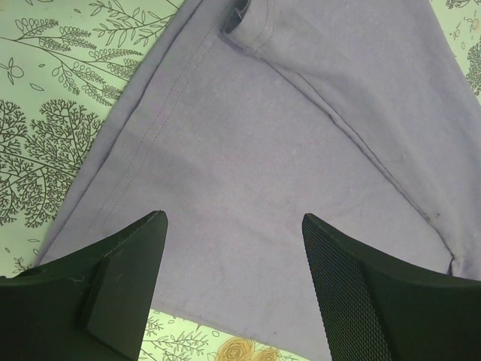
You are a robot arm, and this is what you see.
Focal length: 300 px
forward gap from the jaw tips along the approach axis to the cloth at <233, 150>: 2.9 inches
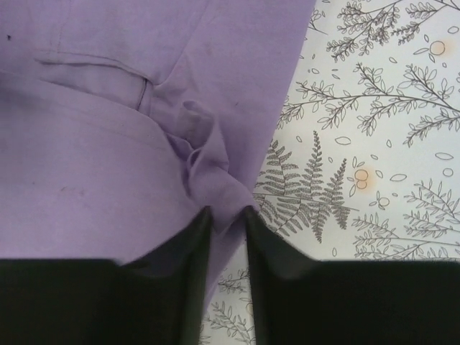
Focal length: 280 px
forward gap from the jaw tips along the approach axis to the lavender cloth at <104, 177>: 1.5 inches
